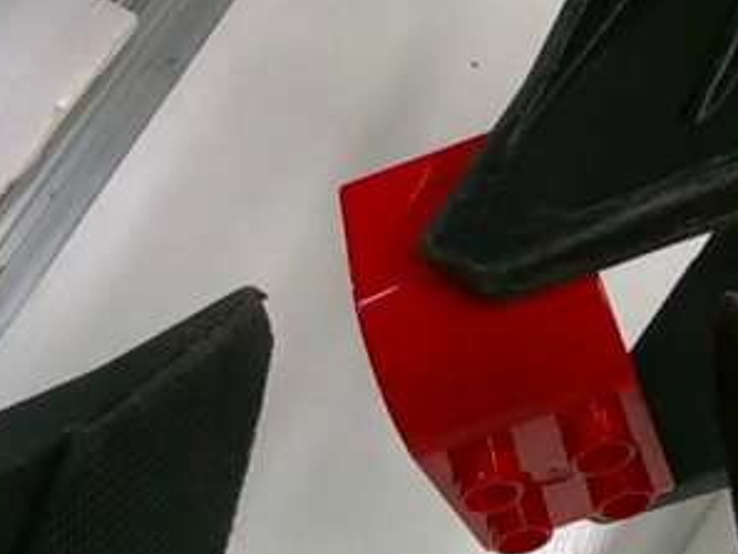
What's the range from the camera to the surface at (x=294, y=413) in m? -> 0.424 metres.
Distance from the surface at (x=562, y=267) to the surface at (x=41, y=513) in m? -> 0.060 metres.
Please report the distance between the lens and the surface at (x=436, y=550). (Unit: m) -> 0.410 metres.
How far is the surface at (x=41, y=513) from me, looking through this camera in m? -> 0.091 metres.
Of the surface at (x=50, y=60) and the surface at (x=637, y=249), which has the smaller depth? -> The surface at (x=637, y=249).
